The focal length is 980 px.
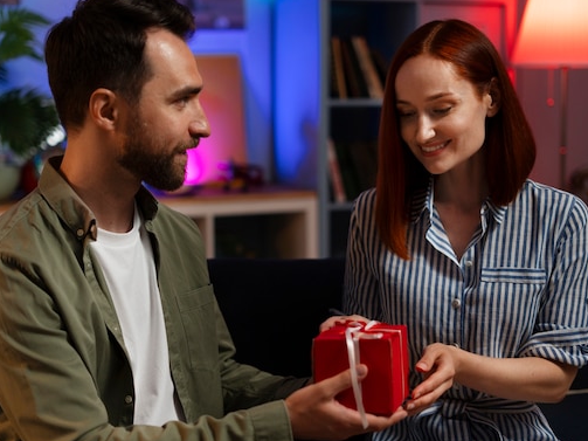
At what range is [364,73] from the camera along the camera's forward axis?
426 cm

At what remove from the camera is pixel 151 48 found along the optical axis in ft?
5.45

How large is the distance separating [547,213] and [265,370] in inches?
26.4

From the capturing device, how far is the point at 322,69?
4062 millimetres

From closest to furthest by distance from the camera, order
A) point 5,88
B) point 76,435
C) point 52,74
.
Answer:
1. point 76,435
2. point 52,74
3. point 5,88

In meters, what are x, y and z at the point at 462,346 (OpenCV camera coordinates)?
(0.31, 0.23, 1.78)

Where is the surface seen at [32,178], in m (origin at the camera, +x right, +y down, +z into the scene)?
(-1.03, -0.17, 3.87)

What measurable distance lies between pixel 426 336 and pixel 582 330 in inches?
10.8

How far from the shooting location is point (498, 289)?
1.77 m

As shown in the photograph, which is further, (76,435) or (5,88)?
(5,88)

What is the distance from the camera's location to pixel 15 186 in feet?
12.6

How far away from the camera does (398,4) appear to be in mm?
4338

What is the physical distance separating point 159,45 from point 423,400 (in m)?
0.74

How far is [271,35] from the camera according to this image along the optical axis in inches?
178

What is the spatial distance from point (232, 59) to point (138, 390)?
9.52 feet

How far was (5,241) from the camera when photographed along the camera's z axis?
151 centimetres

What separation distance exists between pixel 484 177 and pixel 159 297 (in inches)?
25.5

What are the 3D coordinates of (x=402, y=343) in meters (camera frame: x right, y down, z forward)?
(0.17, 0.20, 1.56)

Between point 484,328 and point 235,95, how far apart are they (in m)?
2.79

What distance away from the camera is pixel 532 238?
5.85 feet

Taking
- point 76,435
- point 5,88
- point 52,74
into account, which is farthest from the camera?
point 5,88

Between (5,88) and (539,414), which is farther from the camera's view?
(5,88)
